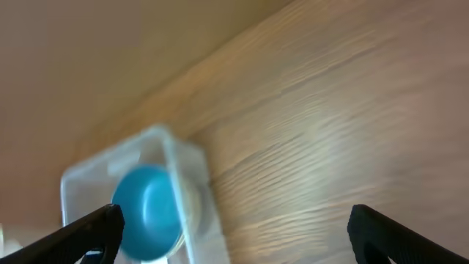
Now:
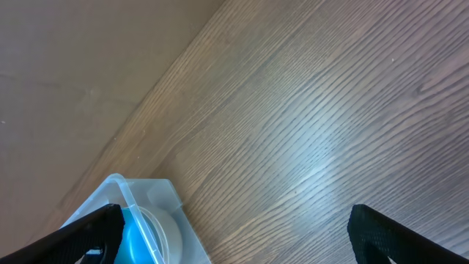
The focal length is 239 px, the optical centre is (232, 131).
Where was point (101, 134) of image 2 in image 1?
[144, 85]
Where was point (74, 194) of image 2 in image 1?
[95, 137]
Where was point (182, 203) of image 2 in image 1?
[209, 178]
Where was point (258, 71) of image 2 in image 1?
[333, 68]
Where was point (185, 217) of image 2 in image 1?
[209, 193]
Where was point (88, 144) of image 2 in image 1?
[128, 91]
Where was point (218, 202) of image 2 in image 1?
[249, 188]
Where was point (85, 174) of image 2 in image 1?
[112, 121]
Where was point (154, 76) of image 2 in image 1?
[217, 42]
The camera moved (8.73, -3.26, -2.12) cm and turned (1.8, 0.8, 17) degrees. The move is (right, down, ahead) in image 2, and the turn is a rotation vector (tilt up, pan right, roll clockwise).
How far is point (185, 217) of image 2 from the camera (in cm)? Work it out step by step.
Match in image 1: (209, 193)
Lens distortion: small
Without the rotation = (209, 193) rotated by (-1.8, -0.8, -17) degrees = (226, 206)
Parallax in x = 226 − 185 = 41 px
Pixels from centre = 226 − 232 = -6 px
Depth = (focal length × move right − pixels from centre × move ahead) / parallax = (239 × 8.73 − (-6) × (-2.12)) / 41 = (2086.47 − 12.72) / 41 = 2073.75 / 41 = 50.6 cm
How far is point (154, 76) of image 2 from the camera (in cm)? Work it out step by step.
Match in image 1: (217, 42)
Lens distortion: small
Without the rotation = (217, 42) rotated by (-1.8, -0.8, -17) degrees = (190, 59)
Parallax in x = 190 − 154 = 36 px
Pixels from centre = 190 − 232 = -42 px
Depth = (focal length × move right − pixels from centre × move ahead) / parallax = (239 × 8.73 − (-42) × (-2.12)) / 36 = (2086.47 − 89.04) / 36 = 1997.43 / 36 = 55.5 cm
